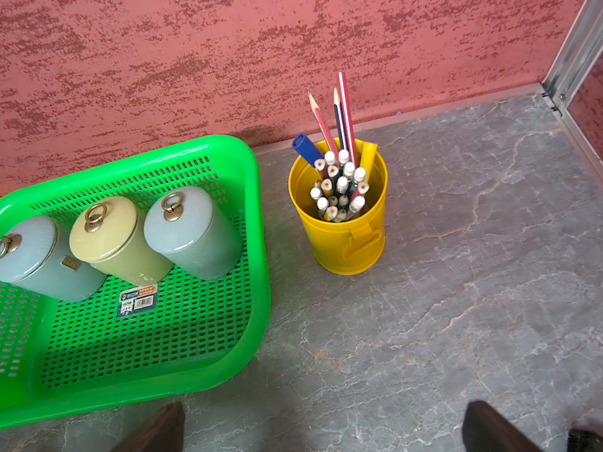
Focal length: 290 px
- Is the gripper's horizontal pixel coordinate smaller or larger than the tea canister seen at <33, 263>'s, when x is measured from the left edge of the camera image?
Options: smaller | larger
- larger
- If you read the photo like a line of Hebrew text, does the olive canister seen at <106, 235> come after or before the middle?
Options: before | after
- after
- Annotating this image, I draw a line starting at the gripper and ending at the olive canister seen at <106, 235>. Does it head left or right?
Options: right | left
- left
